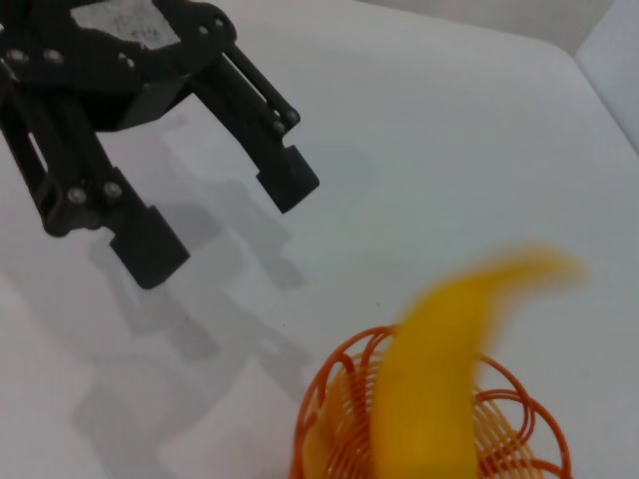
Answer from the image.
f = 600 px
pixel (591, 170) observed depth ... 45.0 cm
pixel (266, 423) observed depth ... 25.4 cm
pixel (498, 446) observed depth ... 24.9 cm
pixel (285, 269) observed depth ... 30.8 cm
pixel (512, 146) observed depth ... 44.0 cm
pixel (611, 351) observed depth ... 33.9 cm
